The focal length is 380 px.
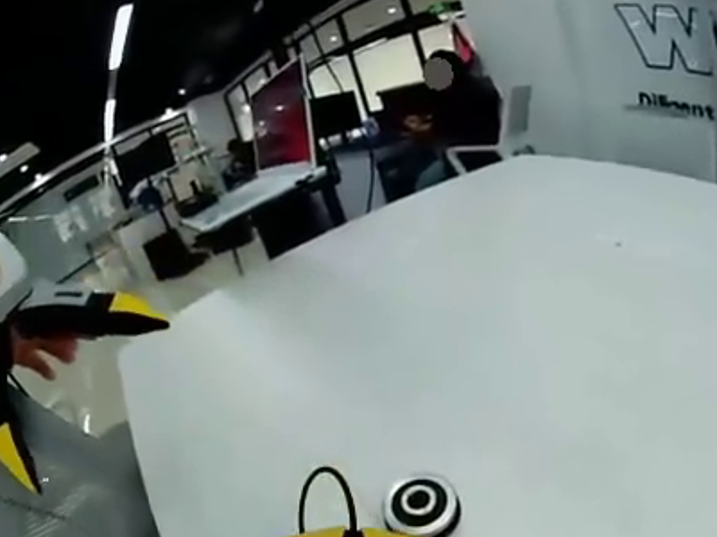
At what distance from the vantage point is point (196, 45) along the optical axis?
3244mm

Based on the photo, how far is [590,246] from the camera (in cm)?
42.9

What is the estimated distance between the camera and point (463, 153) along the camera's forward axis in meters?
1.71

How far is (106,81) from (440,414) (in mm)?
4221

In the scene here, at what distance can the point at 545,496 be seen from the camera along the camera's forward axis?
16.9cm

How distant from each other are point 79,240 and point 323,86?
339.3cm

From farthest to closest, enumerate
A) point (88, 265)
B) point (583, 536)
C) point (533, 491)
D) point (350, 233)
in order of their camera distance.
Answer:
point (88, 265) > point (350, 233) > point (533, 491) > point (583, 536)

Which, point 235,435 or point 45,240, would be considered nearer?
point 235,435

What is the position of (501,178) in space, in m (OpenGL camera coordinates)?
(0.325, 0.219, -0.819)

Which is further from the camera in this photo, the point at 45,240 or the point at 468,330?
the point at 45,240

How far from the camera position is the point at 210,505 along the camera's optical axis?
215 millimetres

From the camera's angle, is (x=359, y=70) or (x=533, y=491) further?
(x=359, y=70)

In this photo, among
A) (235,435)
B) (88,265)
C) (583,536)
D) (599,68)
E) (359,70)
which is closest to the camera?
(583,536)

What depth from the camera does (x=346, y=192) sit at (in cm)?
205.5

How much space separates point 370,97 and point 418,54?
2.417 ft

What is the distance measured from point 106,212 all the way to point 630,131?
5.03 meters

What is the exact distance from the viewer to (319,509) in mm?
200

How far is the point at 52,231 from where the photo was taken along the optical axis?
3.58 m

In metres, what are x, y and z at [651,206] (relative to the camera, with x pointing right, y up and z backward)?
(0.505, 0.135, -0.512)

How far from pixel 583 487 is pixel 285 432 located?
8.61 inches

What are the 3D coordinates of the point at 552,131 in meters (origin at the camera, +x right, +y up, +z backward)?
(0.982, 0.747, -1.685)

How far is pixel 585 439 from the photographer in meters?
0.20

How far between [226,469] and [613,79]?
1985 millimetres
